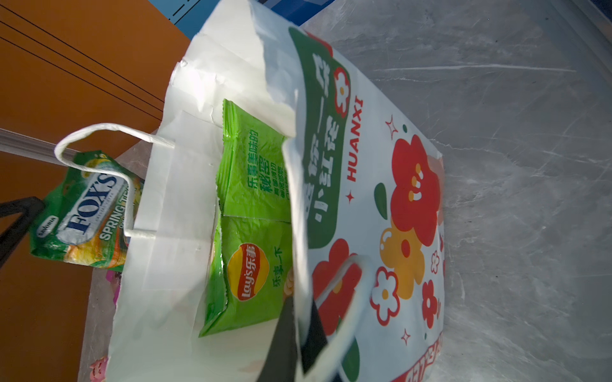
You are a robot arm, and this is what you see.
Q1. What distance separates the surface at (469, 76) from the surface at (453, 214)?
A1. 0.182 metres

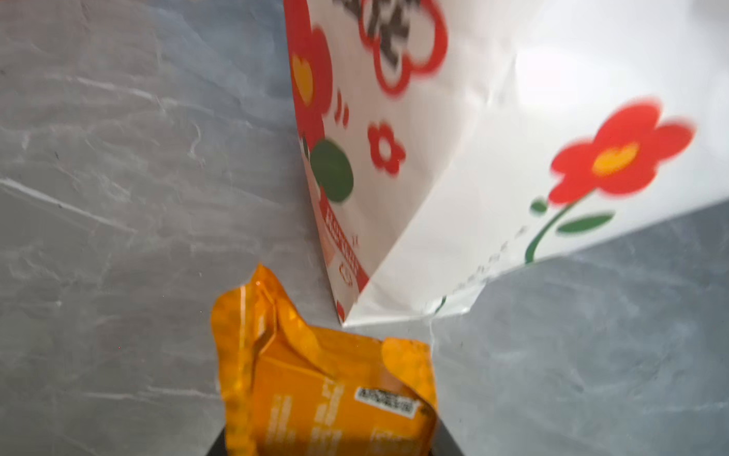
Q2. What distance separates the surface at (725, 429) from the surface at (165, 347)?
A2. 0.443 metres

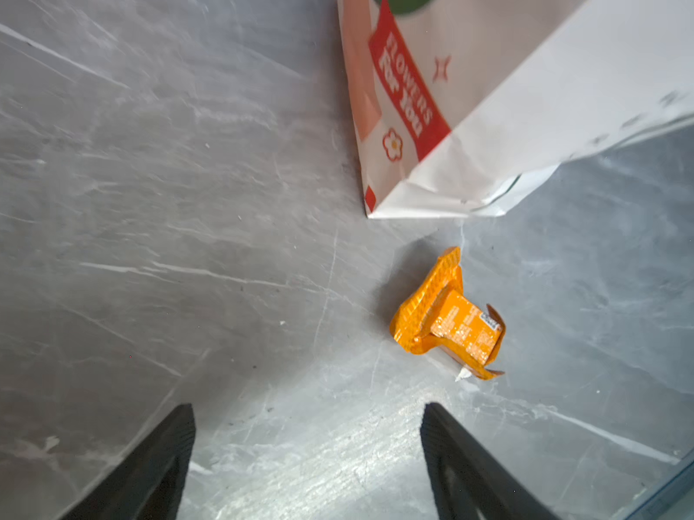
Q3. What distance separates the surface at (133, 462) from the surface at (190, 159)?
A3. 0.170 metres

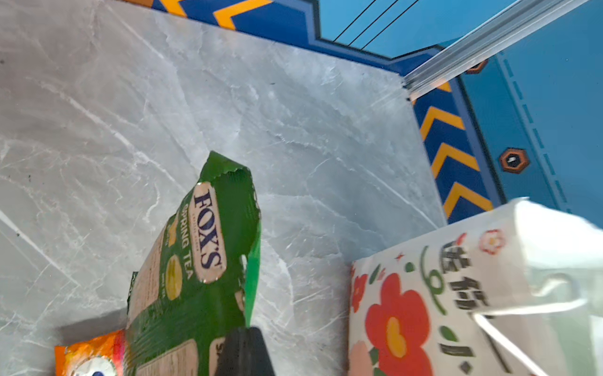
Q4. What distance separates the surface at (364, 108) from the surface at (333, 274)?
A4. 0.300 metres

